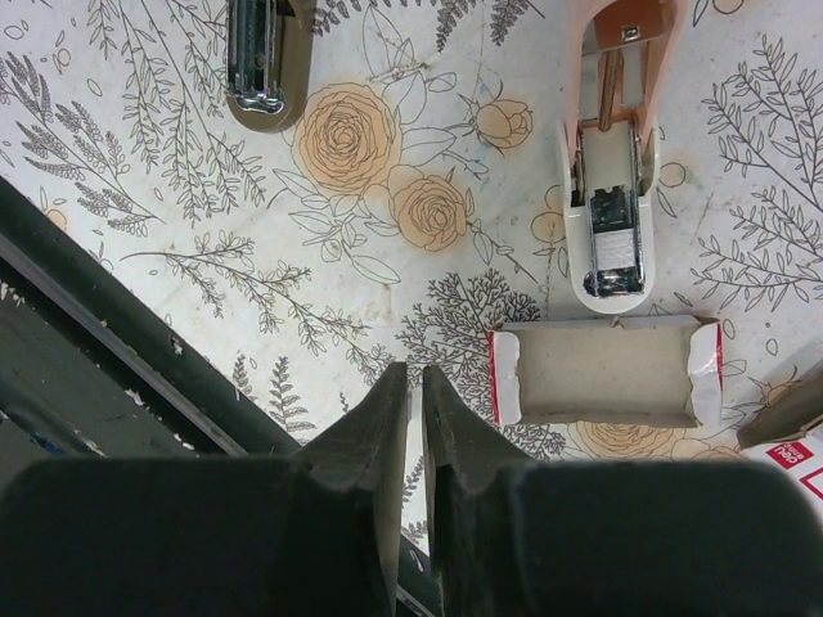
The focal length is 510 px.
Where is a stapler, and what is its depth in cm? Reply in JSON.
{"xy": [624, 39], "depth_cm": 10.2}
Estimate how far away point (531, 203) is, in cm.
17.6
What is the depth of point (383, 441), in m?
0.09
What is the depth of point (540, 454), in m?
0.20
